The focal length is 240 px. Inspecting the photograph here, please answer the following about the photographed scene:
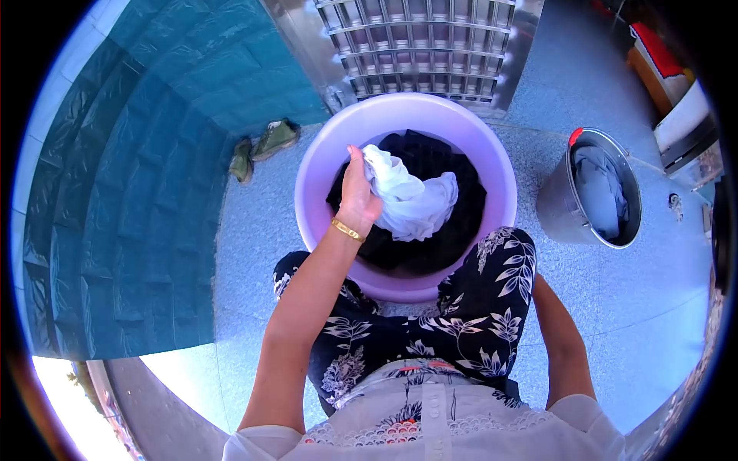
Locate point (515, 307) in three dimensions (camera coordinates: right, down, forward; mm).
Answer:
(211, 106, 287)

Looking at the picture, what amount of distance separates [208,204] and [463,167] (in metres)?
0.944

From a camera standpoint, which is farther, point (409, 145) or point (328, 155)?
point (409, 145)

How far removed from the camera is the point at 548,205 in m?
0.586

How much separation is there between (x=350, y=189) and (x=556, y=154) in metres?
0.823

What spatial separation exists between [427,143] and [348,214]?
0.495 meters

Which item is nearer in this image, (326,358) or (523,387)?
(326,358)

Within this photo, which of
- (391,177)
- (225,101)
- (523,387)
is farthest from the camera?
(225,101)

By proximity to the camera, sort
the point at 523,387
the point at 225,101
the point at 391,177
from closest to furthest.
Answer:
1. the point at 391,177
2. the point at 523,387
3. the point at 225,101

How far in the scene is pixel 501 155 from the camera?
19.73 inches

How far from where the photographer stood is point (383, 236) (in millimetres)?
638

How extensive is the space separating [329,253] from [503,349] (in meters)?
0.312

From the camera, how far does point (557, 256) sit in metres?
0.602

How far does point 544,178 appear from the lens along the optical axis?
0.641 metres

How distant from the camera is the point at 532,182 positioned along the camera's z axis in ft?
2.170

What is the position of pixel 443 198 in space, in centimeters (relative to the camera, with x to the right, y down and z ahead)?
(18.8, -9.4, 59.0)

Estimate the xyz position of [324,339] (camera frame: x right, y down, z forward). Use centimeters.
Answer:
(-7.6, 17.1, 35.3)

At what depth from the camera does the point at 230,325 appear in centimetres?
77.6

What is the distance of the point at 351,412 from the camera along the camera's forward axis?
22.1 centimetres

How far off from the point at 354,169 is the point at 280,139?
2.126 feet

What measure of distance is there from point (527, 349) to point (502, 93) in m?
0.827

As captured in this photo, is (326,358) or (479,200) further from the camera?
(479,200)

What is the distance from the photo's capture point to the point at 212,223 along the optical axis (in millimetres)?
807
